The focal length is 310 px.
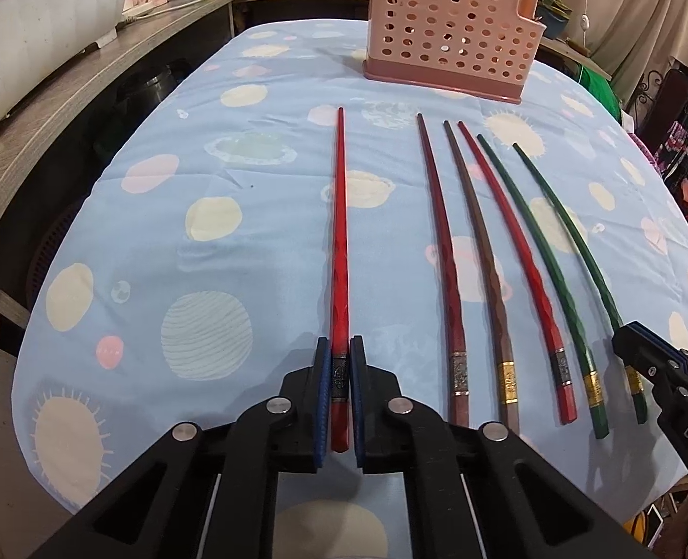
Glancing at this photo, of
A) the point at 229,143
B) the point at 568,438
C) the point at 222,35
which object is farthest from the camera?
the point at 222,35

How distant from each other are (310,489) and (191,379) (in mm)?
70

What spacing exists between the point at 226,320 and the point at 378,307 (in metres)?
0.07

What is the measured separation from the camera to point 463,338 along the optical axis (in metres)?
0.14

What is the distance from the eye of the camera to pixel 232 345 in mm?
131

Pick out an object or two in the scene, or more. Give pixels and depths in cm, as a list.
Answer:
- upright pink perforated utensil holder [444,36]: 21.5 cm
- dark red chopstick [447,255]: 15.8 cm
- bright red chopstick [340,241]: 15.8 cm
- blue planet-print tablecloth [189,251]: 15.3 cm
- brown chopstick [488,262]: 15.6 cm

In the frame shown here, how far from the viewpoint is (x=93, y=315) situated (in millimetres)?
130

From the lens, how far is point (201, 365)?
0.12 metres

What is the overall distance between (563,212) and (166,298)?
0.26 meters

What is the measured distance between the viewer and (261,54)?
29.9 cm

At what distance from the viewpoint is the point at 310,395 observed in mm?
85

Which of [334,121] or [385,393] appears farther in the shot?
[334,121]

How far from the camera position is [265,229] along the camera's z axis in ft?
0.53

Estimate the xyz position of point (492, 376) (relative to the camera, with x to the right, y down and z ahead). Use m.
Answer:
(0.070, 0.046, 0.128)

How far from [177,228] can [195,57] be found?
0.62 meters

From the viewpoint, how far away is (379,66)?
0.25 m

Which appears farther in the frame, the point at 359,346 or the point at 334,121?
the point at 334,121

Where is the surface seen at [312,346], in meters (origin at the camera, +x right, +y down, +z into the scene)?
(-0.014, 0.030, 0.133)
